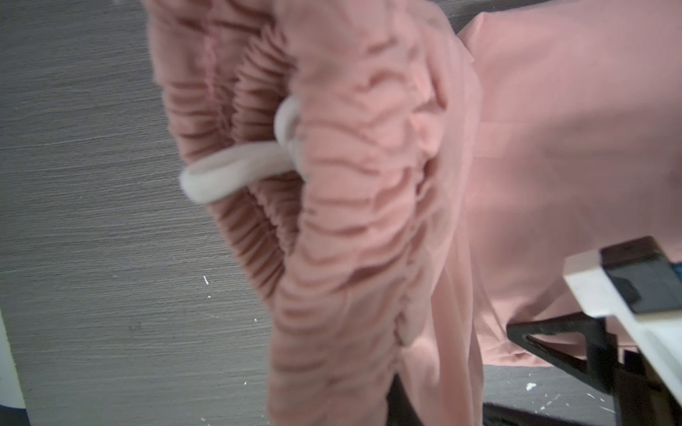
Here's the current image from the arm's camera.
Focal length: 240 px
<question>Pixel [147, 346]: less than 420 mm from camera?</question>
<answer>Yes</answer>
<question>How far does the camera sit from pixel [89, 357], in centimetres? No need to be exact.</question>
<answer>About 27 cm</answer>
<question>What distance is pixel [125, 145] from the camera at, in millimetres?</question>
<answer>About 244 mm</answer>
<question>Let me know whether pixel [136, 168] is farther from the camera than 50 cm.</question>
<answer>No</answer>
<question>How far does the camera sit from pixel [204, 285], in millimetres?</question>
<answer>About 257 mm</answer>
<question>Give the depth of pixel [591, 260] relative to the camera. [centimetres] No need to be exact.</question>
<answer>About 14 cm</answer>
